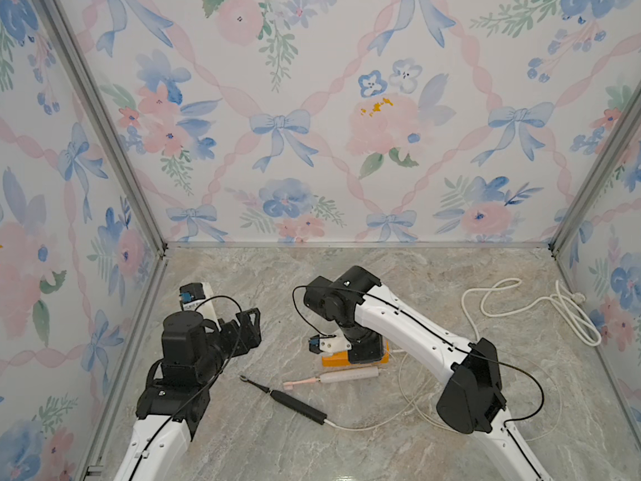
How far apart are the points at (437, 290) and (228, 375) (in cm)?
58.6
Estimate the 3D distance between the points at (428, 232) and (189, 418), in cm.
89.8
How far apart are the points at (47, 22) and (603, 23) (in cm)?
106.3
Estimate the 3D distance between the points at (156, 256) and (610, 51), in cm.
124.5
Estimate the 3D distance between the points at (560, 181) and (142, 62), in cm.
103.9
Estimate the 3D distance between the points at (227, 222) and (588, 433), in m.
1.041
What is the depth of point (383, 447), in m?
0.872
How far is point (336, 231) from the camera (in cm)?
123.1
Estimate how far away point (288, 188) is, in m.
1.115
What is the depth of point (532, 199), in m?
1.145
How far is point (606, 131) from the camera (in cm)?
98.9
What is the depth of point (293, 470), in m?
0.836
